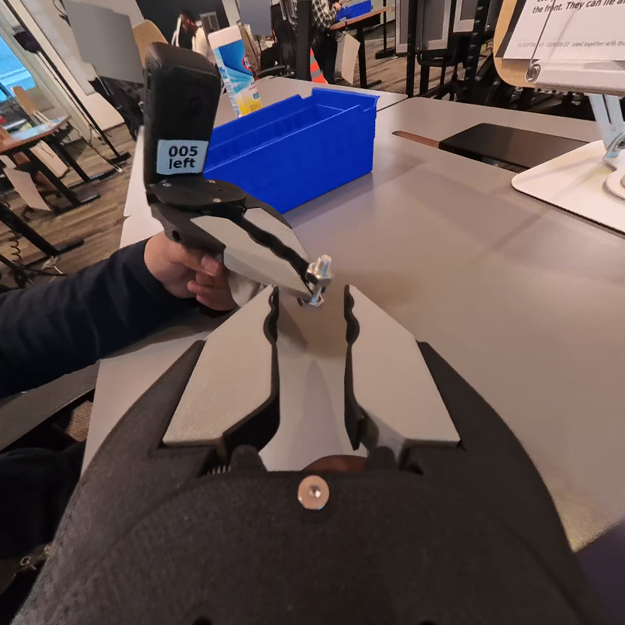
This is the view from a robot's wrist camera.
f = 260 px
**depth check: the bench near [473, 270] vs the bolt near [319, 277], which is farther
Tell me briefly.**
The bench, it's more distant.

**depth check: pixel [25, 567] vs pixel [613, 467], which is farther
Tell me briefly.**
Pixel [25, 567], it's more distant.

**depth check: pixel [215, 103] vs pixel [44, 91], which is farther
Tell me briefly.**
Pixel [44, 91], it's more distant.

**depth check: pixel [133, 151] vs pixel [255, 220], which is farther
Tell me briefly.**
Pixel [133, 151], it's more distant.

**Calculate the distance from the bench near [473, 270] to the bolt near [319, 277]. Tell me briefly.**
I get 7.4 inches.

